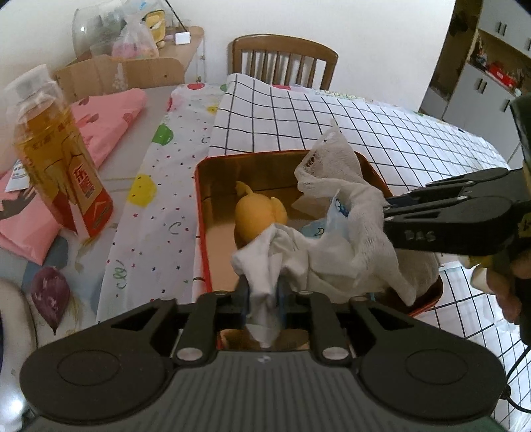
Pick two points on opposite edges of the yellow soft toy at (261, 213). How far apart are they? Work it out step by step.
Real size ≈ 4.6 cm
Edge pixels: (235, 212), (286, 214)
Size in the image = √((286 - 235)² + (214 - 212)²) = 51 px
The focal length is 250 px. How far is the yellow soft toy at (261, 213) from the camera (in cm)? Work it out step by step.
Depth = focal length · real size / size in the image = 250 · 4.6 / 51 = 22.5 cm
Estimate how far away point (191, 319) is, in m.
0.075
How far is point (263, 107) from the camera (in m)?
0.416
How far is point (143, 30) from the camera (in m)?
0.440
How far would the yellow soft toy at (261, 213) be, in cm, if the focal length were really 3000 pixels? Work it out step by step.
Depth = focal length · real size / size in the image = 3000 · 4.6 / 51 = 270.6 cm
